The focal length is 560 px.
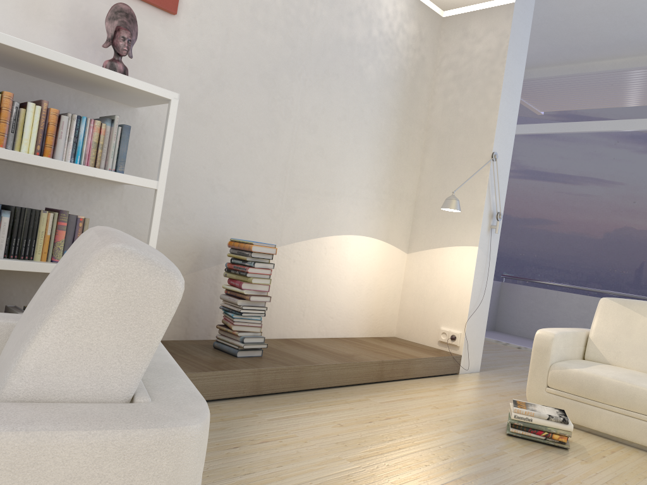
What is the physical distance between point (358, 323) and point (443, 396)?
1175 millimetres

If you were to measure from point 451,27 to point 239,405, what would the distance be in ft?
13.0

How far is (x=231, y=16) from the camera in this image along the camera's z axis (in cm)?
360

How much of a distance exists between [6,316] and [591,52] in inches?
267

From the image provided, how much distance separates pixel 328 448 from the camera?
251 cm

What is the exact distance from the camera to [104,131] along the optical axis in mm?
2698

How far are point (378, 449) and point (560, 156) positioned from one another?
384 inches

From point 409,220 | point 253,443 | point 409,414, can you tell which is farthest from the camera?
point 409,220

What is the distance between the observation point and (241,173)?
378 centimetres

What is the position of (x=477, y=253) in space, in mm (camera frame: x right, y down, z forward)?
(1297, 93, 4722)

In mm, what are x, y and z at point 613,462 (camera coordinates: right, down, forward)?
(1521, 1154, 2936)

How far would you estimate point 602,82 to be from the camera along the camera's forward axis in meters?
7.13

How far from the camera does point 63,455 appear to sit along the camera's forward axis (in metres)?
0.79

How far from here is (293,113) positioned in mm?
4053

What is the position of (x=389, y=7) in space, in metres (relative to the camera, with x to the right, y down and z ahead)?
(0.55, -1.96, 4.68)

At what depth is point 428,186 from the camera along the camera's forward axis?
5135 mm

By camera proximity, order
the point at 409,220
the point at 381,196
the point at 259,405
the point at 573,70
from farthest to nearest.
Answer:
the point at 573,70 > the point at 409,220 > the point at 381,196 > the point at 259,405

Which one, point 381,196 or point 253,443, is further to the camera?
point 381,196

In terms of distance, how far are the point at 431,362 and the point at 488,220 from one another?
52.6 inches

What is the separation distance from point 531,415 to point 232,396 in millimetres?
1642

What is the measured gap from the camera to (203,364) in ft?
9.91

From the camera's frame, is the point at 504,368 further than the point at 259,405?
Yes
